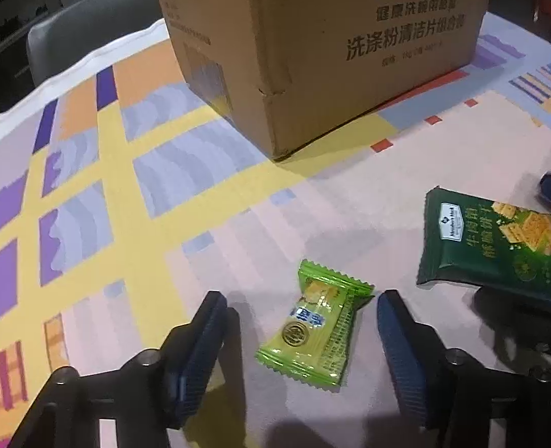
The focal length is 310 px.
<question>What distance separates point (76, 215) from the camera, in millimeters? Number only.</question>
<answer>181</answer>
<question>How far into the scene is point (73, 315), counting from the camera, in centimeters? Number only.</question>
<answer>13.8</answer>
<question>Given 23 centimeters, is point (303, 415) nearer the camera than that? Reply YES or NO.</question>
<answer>YES</answer>
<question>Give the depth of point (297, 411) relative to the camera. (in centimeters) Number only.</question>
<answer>10.3</answer>
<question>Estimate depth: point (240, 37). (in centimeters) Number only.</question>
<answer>12.2</answer>
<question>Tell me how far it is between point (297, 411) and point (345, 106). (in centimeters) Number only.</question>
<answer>16.2</answer>
